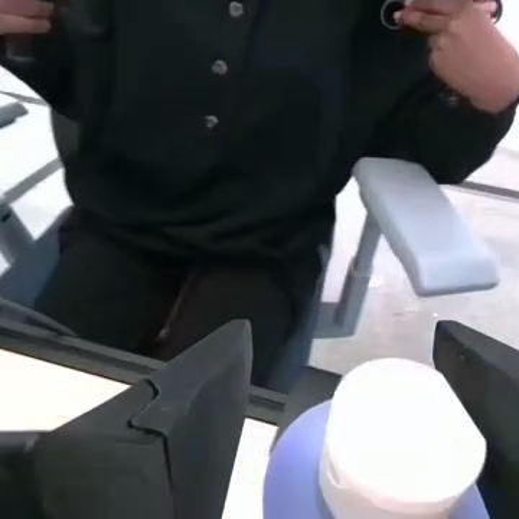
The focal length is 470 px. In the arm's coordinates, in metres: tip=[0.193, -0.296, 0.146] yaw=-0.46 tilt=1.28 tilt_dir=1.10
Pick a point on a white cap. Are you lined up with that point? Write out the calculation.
White cap: at (404, 451)
Spot straight below the gripper: below the image
Error right in the image ≈ 0.006 m
Error up in the image ≈ -0.034 m (measured in the arm's xy plane; from this camera angle, the point appears above the landing spot)
Image right, in the arm's axes = (cos(yaw), sin(yaw)) = (cos(-0.46), sin(-0.46)) = (0.896, -0.444)
Image up, in the arm's axes = (-sin(yaw), cos(yaw)) = (0.444, 0.896)
Move = error right × image right + error up × image up = 0.006 × (0.896, -0.444) + (-0.034) × (0.444, 0.896) = (-0.010, -0.033) m
New position = tip + move = (0.193, -0.296) + (-0.010, -0.033) = (0.183, -0.329) m
Length of the move = √((-0.010)² + (-0.033)²) = 0.034 m
Lined up (within 0.02 m)? 0.034 ≥ 0.02, so no
